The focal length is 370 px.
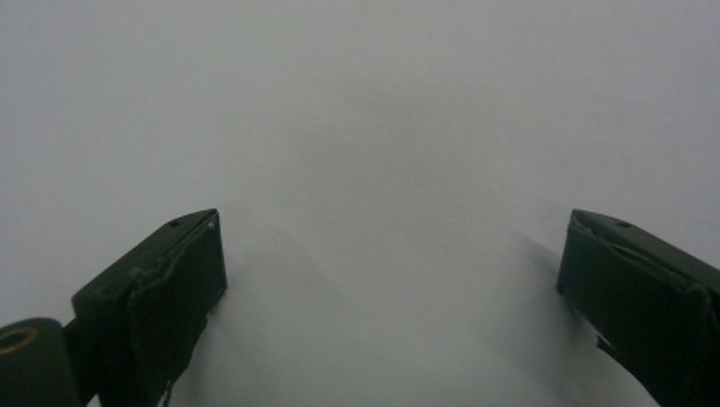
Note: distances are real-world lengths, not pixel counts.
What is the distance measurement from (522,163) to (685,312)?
0.079m

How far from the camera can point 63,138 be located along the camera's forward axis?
0.134 meters

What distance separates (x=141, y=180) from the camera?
12.7cm

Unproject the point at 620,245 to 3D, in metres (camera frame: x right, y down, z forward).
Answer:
(0.050, 0.008, 0.070)

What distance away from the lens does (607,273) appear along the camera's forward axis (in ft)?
0.232

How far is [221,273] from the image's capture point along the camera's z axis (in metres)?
0.094

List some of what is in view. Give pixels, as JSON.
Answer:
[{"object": "bare mat", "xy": [382, 170]}]

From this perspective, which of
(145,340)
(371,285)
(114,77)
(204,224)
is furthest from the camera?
(114,77)

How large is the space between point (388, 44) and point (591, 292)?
116 millimetres

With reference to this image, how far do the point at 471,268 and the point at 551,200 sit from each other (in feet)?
0.123

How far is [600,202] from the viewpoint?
0.122 meters

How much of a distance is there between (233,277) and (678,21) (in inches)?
8.03

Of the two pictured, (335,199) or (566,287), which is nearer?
(566,287)

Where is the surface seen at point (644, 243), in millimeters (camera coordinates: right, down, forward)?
(52, 7, 67)

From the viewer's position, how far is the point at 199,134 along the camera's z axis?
0.135 metres

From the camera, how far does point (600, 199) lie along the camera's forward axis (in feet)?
0.403

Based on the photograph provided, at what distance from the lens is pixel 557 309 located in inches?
4.31

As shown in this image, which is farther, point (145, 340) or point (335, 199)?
point (335, 199)
